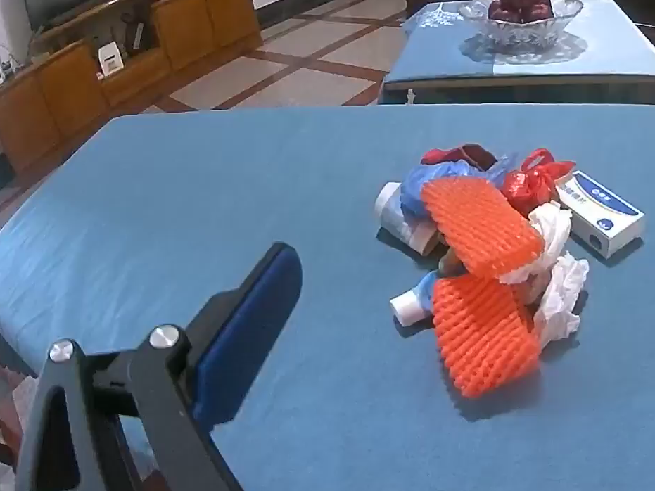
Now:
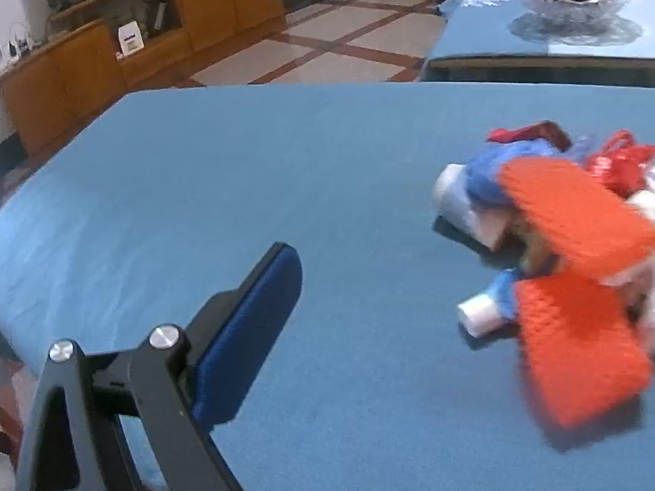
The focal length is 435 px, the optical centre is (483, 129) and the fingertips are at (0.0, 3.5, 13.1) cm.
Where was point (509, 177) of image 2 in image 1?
[428, 194]
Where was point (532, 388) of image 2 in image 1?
[445, 369]
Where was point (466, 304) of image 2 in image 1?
[396, 299]
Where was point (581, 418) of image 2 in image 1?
[480, 392]
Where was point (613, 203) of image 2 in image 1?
[511, 215]
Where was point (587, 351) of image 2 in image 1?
[486, 338]
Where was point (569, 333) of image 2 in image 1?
[472, 322]
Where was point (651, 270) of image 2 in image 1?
[548, 271]
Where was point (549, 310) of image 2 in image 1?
[457, 304]
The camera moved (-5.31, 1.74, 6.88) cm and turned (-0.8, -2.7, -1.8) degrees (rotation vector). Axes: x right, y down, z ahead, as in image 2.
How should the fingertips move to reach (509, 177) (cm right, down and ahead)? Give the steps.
In image 1: (428, 194)
Lens distortion: small
Corrected for the turn = (428, 194) rotated by (0.8, 2.7, 1.8) degrees = (447, 186)
Parallax in x = 447 - 509 = -62 px
Pixels from centre = 447 - 483 = -36 px
Depth = (focal length * move right - pixels from centre * move ahead) / parallax = (435 * (-5.31) - (-36) * 6.88) / (-62) = (-2309.85 - (-247.68)) / (-62) = -2062.17 / (-62) = 33.3 cm
Right of the camera = (x - centre x) * depth / focal length = (509 - 483) * 33.3 / 435 = 2.0 cm
Down from the camera = (y - centre y) * depth / focal length = (177 - 129) * 33.3 / 435 = 3.7 cm
Offset = (right, down, depth) - fingertips = (2.0, 3.7, 33.3) - (0.0, 3.5, 13.1) = (2.0, 0.2, 20.2) cm
Would the fingertips close on that exact spot? no
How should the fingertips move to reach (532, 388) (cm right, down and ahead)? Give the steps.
In image 1: (445, 369)
Lens distortion: too large to triangulate
Depth: about 26.0 cm
Right of the camera: about 3.4 cm
Down from the camera: about 18.0 cm
Offset = (right, down, depth) - fingertips = (3.4, 18.0, 26.0) - (0.0, 3.5, 13.1) = (3.4, 14.5, 12.9) cm
Would the fingertips close on that exact spot? no
